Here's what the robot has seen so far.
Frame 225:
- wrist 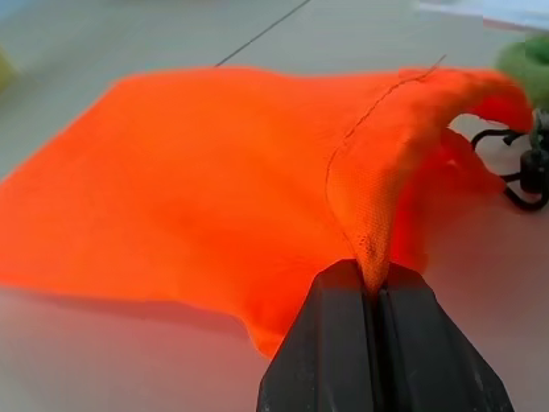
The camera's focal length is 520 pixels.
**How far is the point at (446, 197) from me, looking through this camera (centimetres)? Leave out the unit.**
17.9

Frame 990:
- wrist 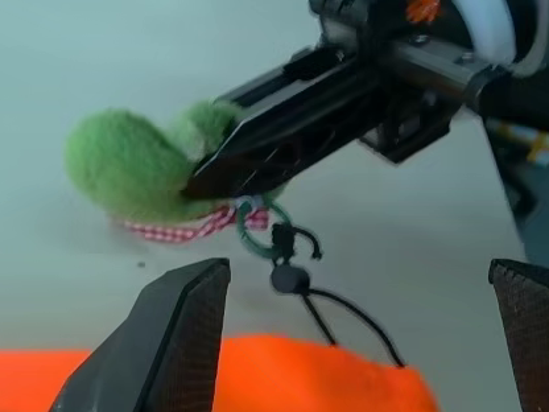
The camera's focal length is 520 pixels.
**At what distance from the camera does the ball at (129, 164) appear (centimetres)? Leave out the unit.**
14.6

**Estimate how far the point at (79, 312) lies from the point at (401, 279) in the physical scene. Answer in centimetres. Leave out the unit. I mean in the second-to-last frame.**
13.8

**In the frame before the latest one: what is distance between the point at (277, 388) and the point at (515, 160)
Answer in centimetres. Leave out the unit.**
14.9

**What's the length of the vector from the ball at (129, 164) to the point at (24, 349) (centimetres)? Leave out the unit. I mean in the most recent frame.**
6.3

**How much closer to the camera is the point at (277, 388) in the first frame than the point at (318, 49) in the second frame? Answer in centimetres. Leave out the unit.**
12.0

